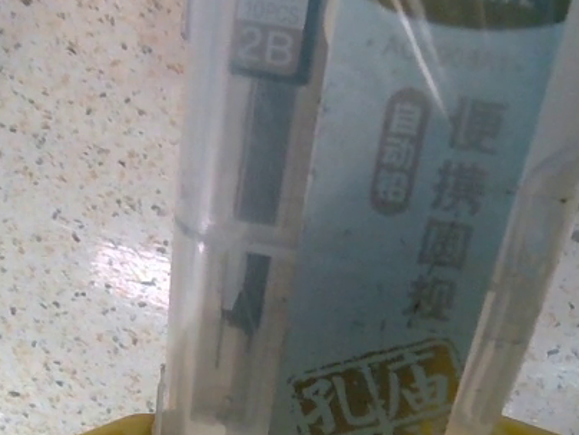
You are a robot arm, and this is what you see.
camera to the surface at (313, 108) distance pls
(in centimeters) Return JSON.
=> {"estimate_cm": 6.2}
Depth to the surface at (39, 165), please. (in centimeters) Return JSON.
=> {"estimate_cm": 21.5}
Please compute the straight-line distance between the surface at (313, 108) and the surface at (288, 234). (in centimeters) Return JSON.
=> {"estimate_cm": 1.5}
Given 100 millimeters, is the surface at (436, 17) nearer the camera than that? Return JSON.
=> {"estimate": true}
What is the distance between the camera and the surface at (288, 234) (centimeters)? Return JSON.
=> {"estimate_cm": 6.7}
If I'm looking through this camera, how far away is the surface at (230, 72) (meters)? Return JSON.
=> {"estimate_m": 0.064}
